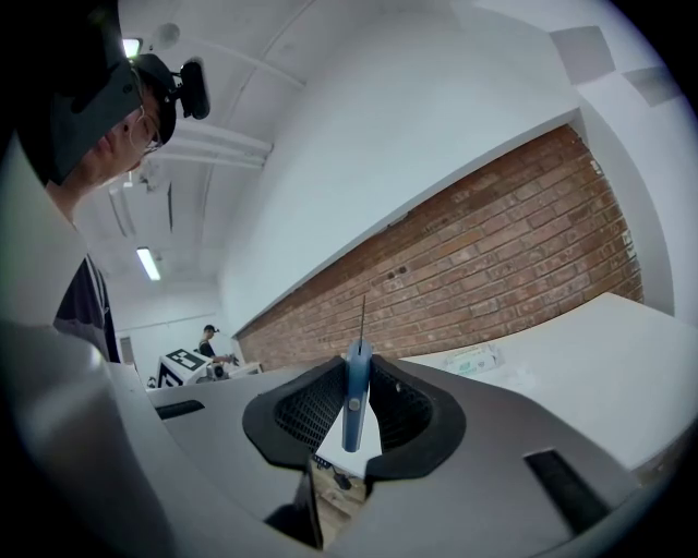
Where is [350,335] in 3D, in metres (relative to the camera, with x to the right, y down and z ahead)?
(-0.025, 0.370, 1.034)

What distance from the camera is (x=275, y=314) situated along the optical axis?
1712 millimetres

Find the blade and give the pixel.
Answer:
(362, 316)

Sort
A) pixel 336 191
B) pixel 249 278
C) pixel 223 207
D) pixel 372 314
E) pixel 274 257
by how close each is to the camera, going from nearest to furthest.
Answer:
pixel 336 191, pixel 372 314, pixel 274 257, pixel 249 278, pixel 223 207

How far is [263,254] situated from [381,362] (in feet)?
5.331

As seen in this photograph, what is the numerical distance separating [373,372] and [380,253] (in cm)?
77.8

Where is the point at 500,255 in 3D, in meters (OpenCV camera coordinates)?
(0.564, -0.088, 0.514)

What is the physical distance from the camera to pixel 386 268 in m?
0.832

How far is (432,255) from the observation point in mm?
684

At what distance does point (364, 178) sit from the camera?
2.290 ft

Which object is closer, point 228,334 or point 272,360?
point 272,360

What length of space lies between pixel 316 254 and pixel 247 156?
141.0cm

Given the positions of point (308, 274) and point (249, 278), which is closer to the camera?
point (308, 274)

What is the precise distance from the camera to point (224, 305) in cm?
309.3

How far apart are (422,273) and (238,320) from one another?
297.3 cm

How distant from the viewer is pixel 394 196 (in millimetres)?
624

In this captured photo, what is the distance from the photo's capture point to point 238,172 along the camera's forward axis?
155.7cm

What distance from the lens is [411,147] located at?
0.547 metres
